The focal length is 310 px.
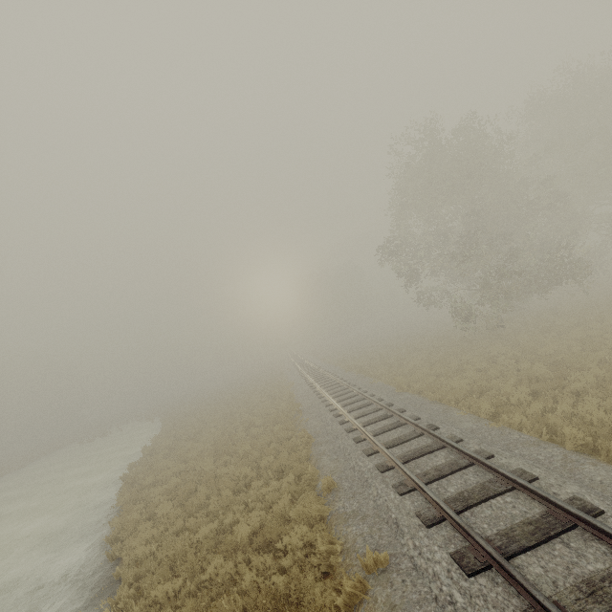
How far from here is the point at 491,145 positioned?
2142 centimetres

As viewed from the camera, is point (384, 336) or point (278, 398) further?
point (384, 336)

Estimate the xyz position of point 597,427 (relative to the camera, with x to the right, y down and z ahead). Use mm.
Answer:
(7166, 3001, 7531)

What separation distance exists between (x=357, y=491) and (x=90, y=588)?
801cm

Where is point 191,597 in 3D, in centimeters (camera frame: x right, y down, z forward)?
(-252, 642, 674)

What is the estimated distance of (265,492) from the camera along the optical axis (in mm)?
9953

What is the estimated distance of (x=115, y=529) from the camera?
432 inches

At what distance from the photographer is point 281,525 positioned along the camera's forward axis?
25.5ft

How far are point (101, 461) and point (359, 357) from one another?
26168 millimetres

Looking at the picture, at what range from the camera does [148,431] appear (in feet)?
109

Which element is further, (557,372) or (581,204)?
(581,204)

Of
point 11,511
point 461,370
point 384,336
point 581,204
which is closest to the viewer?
point 461,370

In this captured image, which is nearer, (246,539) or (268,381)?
(246,539)

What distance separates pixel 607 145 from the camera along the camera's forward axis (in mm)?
23453

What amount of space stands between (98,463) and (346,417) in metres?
24.9

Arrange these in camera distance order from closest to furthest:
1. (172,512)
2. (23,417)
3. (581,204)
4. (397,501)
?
(397,501)
(172,512)
(581,204)
(23,417)

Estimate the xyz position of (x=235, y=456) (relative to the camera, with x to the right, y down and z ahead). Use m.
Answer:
(-3.28, 7.04, 14.30)

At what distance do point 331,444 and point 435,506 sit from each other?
5886 millimetres

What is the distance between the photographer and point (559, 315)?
72.4 feet

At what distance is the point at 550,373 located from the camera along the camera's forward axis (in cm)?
1205
